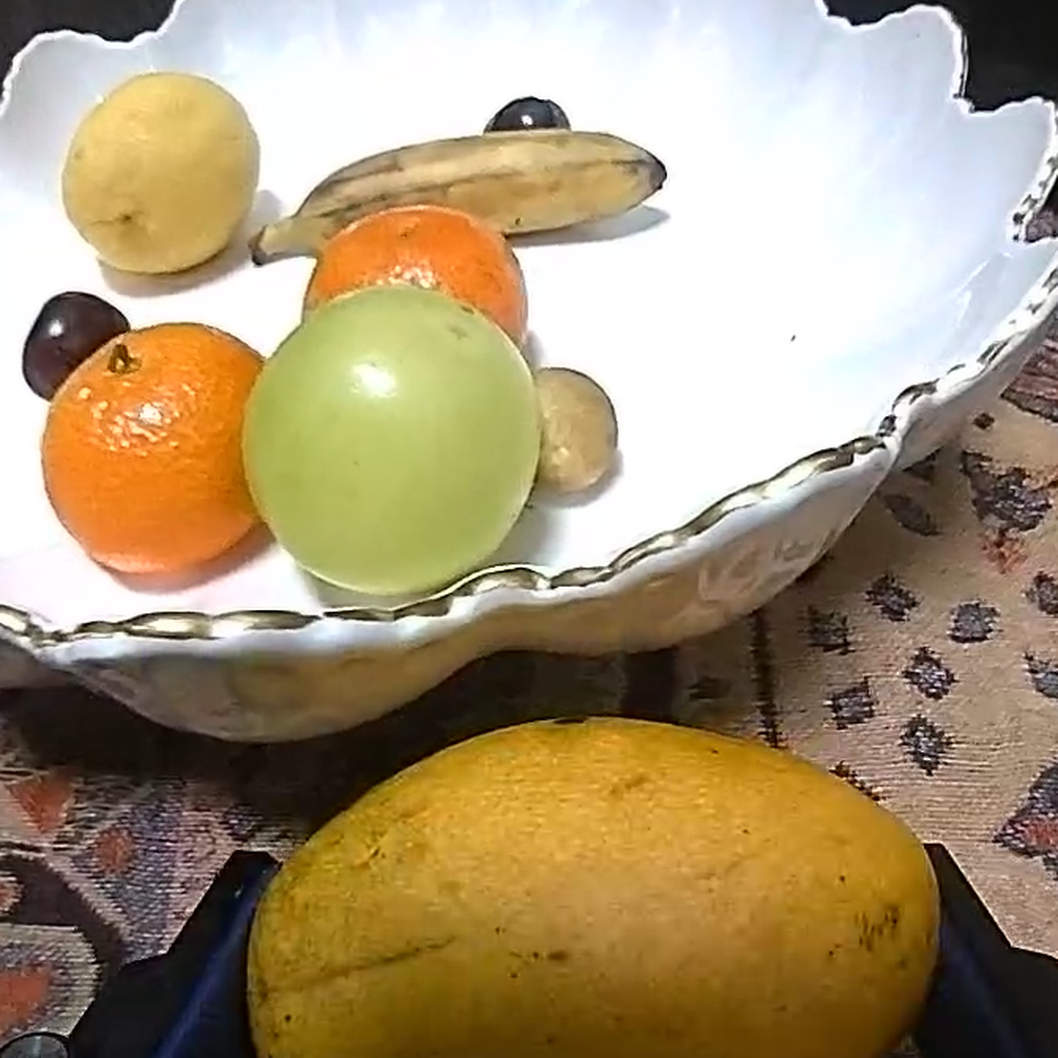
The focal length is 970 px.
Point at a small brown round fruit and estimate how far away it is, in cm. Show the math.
Position in the image: (574, 413)
Edges: (575, 372), (577, 492)
Span in the image = sqrt((577 - 575)^2 + (492 - 372)^2) = 120 px
True span ≈ 2.2 cm
Depth = focal length * true span / span in the image = 970 * 2.2 / 120 = 17.8 cm
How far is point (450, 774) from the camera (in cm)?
10.1
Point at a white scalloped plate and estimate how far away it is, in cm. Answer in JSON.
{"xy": [828, 284], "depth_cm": 20.7}
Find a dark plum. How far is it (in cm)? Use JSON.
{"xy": [76, 320], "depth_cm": 19.4}
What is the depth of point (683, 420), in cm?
19.4
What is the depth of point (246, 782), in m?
0.153
